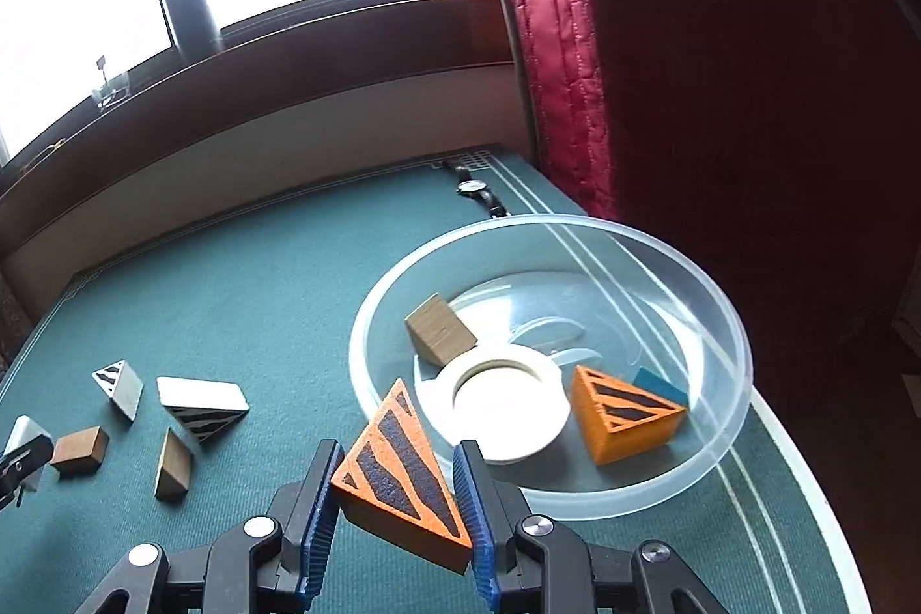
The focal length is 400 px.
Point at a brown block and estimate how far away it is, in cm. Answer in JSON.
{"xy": [438, 333], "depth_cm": 24.0}
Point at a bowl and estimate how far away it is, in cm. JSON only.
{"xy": [589, 292], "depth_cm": 26.5}
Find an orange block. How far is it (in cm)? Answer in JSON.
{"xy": [391, 486], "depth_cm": 9.6}
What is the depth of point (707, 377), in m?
0.185
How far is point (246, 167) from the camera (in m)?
0.517
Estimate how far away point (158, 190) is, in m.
0.510
